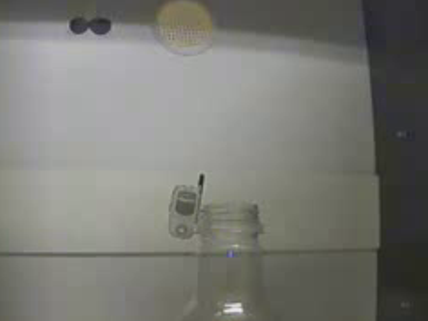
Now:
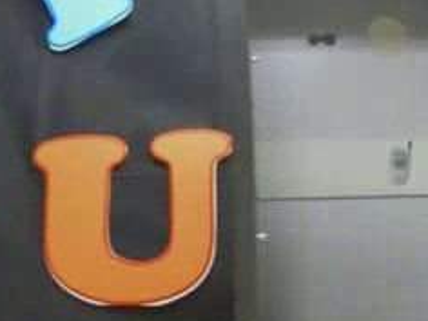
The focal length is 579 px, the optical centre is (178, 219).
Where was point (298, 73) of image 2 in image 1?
[52, 73]
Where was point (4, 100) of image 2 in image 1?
out of view
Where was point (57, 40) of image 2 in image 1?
out of view
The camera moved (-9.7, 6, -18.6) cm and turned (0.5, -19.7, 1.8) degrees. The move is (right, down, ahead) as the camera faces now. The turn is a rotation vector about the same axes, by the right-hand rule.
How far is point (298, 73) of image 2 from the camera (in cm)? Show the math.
Match in image 1: (52, 73)
Lens distortion: too large to triangulate
Depth by eye ≈ 66.2 cm
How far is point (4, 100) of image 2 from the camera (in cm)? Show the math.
Match in image 1: out of view, so can't triangulate
Depth by eye ≈ 89.1 cm
